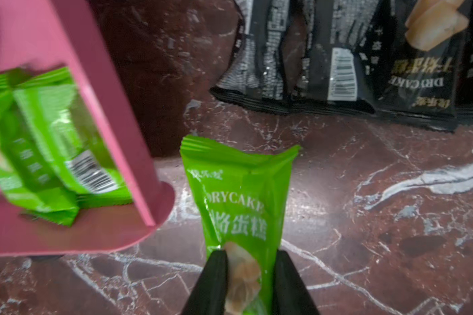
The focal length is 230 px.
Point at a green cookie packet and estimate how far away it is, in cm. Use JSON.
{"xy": [65, 132], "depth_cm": 10.9}
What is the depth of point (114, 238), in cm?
11.9
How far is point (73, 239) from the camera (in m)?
0.12
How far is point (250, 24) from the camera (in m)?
0.12
